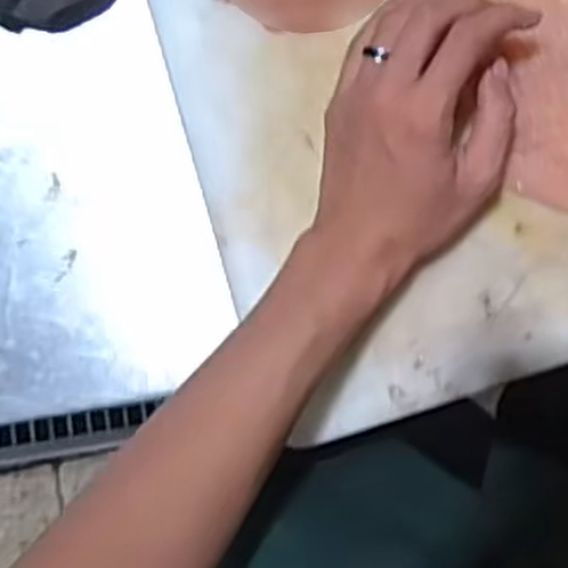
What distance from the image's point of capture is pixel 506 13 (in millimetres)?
398

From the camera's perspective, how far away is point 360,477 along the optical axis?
19.08 inches

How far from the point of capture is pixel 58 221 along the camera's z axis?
49.7cm

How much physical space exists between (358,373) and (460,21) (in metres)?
0.200

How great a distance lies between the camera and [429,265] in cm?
48.5

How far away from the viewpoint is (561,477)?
1.771ft

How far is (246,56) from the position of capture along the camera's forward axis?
1.550ft

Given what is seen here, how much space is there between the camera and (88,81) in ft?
1.635

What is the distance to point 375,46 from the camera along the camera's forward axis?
41.8 centimetres

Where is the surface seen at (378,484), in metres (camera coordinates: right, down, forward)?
(0.050, 0.102, 0.476)

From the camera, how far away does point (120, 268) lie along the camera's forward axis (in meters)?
0.510

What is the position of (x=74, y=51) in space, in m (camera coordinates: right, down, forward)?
(-0.112, -0.126, 0.494)

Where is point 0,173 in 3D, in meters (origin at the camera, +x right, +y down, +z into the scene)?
(-0.146, -0.060, 0.497)
